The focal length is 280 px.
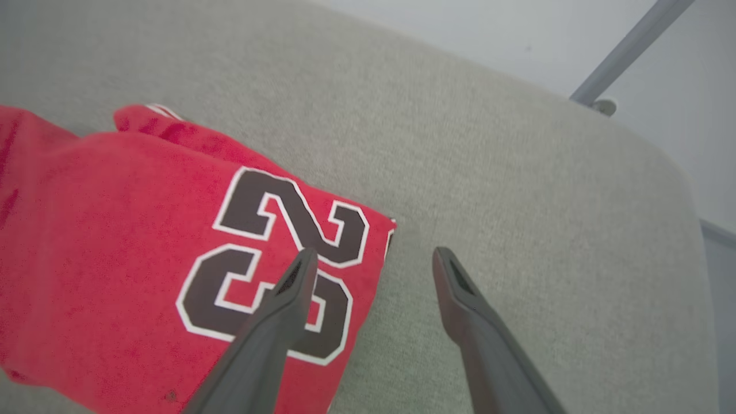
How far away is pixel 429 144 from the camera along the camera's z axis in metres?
0.246

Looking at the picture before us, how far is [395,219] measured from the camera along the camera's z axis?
0.208 m

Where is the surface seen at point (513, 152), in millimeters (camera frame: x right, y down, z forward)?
(132, -69, 258)

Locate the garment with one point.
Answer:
(115, 241)

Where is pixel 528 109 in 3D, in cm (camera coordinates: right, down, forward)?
(16.6, -12.3, 29.3)

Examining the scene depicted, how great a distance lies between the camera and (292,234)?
0.158 m

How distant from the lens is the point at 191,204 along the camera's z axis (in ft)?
0.498

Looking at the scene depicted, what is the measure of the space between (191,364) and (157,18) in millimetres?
348

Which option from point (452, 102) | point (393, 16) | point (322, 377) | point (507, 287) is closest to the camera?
point (322, 377)

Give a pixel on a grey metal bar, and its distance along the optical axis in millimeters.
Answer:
(627, 52), 406 millimeters

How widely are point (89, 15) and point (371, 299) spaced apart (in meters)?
0.406

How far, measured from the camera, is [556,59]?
1.439ft

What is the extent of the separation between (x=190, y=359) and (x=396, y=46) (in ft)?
1.111

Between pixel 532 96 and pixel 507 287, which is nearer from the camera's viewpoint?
pixel 507 287

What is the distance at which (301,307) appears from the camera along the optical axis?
0.087m

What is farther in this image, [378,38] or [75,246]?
[378,38]

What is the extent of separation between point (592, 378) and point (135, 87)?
1.350ft

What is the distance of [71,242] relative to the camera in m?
0.135

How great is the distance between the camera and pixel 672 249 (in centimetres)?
23.7
